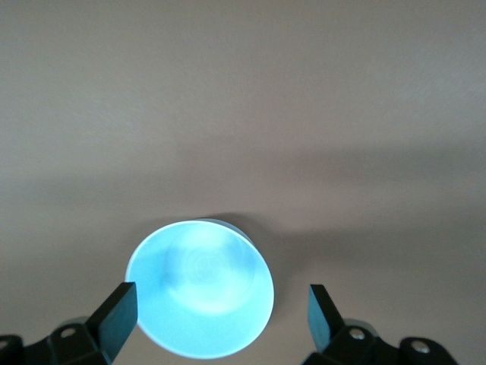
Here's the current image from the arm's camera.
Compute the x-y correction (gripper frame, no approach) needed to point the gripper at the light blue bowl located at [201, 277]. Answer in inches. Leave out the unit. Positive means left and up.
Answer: 1.1, -1.6
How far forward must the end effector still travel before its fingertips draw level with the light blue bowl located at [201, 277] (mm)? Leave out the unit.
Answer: 106
